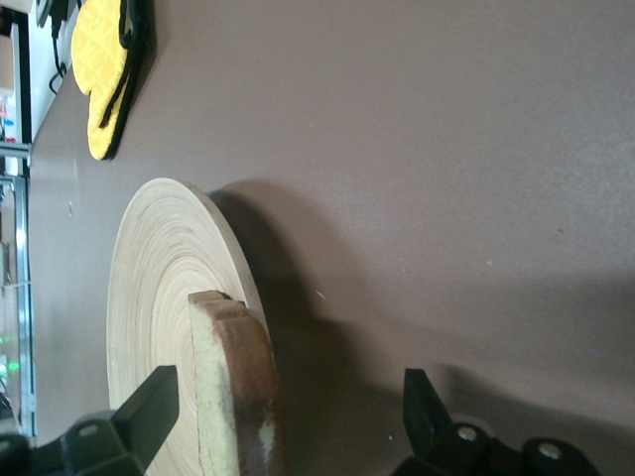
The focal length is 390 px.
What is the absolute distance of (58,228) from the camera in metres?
0.87

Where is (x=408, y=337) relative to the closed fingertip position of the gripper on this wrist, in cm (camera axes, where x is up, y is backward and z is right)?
(1.6, -0.8, 5.0)

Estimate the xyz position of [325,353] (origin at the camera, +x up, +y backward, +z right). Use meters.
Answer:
(-0.063, -0.211, 0.003)

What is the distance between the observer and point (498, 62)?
0.14 meters

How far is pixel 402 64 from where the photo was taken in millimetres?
174

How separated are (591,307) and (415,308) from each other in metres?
0.07

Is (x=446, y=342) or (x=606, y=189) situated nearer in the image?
(x=606, y=189)

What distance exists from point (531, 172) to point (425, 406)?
0.09 meters

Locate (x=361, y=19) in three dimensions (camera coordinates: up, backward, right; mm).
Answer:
(111, -192, 21)

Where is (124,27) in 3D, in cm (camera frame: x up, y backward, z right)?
(21.6, -38.6, -19.9)

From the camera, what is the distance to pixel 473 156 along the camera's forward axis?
0.15 meters

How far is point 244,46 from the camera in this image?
0.27 meters

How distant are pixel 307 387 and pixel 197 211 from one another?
126mm

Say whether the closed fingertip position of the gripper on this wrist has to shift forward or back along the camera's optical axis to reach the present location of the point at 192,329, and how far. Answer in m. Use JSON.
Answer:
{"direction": "forward", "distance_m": 0.041}

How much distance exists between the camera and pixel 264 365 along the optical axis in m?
0.16

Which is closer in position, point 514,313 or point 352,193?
point 514,313

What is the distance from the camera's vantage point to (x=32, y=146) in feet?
4.02

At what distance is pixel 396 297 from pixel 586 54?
0.373ft

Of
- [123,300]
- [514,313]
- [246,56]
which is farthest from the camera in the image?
[123,300]

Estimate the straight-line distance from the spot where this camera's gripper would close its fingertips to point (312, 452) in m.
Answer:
0.09

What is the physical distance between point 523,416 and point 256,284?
0.572 feet

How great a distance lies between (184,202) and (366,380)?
16.7 centimetres

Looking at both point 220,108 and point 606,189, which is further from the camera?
point 220,108

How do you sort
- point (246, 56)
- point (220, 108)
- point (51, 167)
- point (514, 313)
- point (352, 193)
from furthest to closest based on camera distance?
point (51, 167) > point (220, 108) > point (246, 56) > point (352, 193) > point (514, 313)

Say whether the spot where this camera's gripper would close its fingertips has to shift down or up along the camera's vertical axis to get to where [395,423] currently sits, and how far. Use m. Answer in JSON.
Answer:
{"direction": "down", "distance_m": 0.026}

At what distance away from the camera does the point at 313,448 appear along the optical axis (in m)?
0.22

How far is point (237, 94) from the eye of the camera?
0.28m
